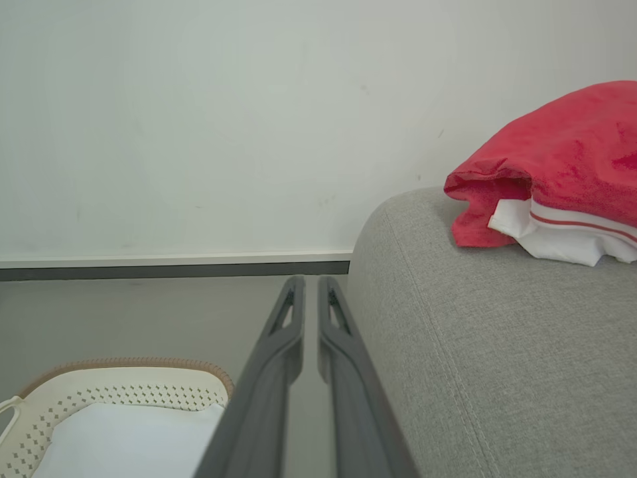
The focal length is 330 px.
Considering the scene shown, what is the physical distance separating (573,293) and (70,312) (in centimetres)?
94.0

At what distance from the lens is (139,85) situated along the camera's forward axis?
60.5 centimetres

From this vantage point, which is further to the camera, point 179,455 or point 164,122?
point 164,122

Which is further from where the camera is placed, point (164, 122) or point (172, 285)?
point (172, 285)

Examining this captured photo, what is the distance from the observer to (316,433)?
47.3 centimetres

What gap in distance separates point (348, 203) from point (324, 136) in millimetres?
156

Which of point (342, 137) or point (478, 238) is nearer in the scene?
point (478, 238)

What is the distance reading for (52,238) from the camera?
0.776 meters

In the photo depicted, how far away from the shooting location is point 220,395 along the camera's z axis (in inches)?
17.58

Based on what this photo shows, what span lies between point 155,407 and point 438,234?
0.488 metres

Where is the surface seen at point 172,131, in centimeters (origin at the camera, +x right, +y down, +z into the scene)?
(-28.7, -21.2, 64.9)

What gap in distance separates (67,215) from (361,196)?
0.681 metres

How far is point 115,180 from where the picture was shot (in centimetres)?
70.1

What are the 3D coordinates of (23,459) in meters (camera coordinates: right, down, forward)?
(-0.384, 0.285, 0.375)

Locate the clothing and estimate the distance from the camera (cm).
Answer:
[595, 160], 23.0 cm

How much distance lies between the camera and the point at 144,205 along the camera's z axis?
0.733m

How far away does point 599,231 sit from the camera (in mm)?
248

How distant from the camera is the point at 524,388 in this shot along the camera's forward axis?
196mm
